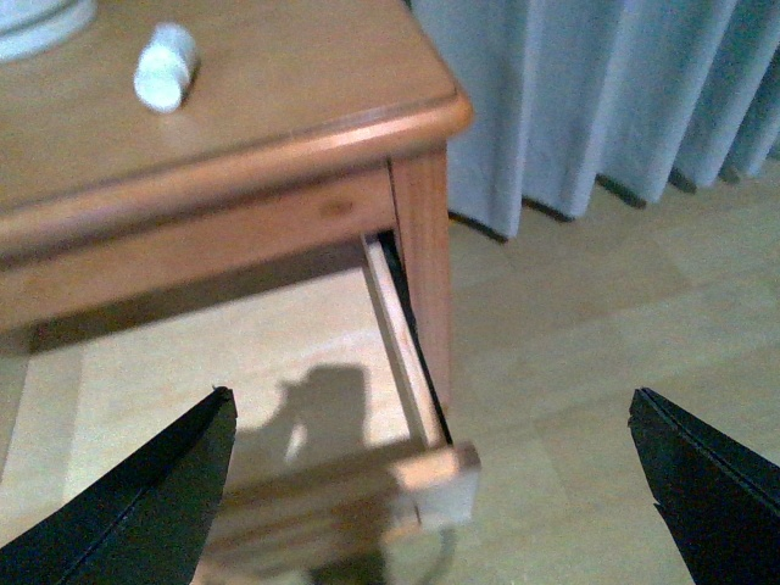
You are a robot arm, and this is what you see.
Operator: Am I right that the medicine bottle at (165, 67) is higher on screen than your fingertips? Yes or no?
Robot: yes
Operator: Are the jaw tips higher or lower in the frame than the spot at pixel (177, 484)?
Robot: higher
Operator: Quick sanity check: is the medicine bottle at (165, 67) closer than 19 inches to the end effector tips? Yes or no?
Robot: yes
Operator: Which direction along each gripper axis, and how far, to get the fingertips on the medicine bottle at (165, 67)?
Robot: 5.8 inches left / 1.7 inches up / 9.9 inches forward
